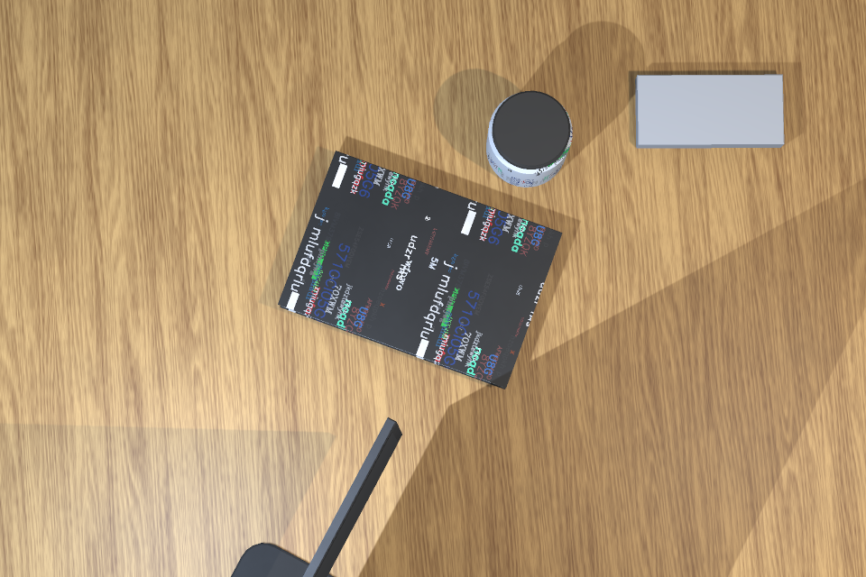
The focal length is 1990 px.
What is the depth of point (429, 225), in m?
2.033
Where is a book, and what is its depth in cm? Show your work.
Position in the image: (419, 270)
Endpoints: (306, 228), (533, 311)
Apparent span = √((533 − 306)² + (311 − 228)²) = 242 px
Physical span ≈ 24.6 cm
Distance from the camera = focal length × physical span ÷ apparent span = 1990 × 24.6 ÷ 242 = 202.3 cm
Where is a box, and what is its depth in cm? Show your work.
Position in the image: (709, 111)
Endpoints: (636, 111), (783, 111)
Apparent span = 783 − 636 = 147 px
Physical span ≈ 15.2 cm
Distance from the camera = focal length × physical span ÷ apparent span = 1990 × 15.2 ÷ 147 = 205.8 cm
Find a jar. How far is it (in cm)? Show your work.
Position in the image: (529, 139)
Endpoints: (489, 125), (568, 152)
Apparent span = √((568 − 489)² + (152 − 125)²) = 83 px
Physical span ≈ 8.2 cm
Distance from the camera = focal length × physical span ÷ apparent span = 1990 × 8.2 ÷ 83 = 196.6 cm
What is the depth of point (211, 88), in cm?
207.9
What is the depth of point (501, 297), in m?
2.025
